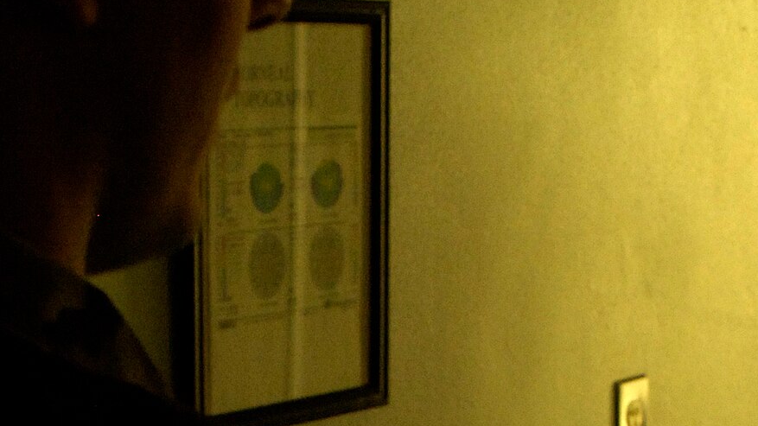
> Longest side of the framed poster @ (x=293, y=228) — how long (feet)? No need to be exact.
1 foot
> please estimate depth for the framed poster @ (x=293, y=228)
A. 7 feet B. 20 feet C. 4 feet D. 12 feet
A
